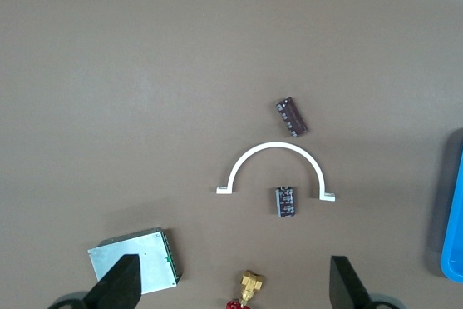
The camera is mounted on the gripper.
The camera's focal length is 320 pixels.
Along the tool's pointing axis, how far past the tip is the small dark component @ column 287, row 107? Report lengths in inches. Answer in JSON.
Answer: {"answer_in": 14.4}
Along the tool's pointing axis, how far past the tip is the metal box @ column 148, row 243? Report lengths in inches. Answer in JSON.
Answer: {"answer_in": 14.2}
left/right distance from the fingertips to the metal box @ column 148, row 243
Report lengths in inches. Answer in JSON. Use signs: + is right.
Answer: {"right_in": -6.6}
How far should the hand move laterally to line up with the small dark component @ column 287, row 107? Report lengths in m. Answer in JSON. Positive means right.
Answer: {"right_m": 0.061}
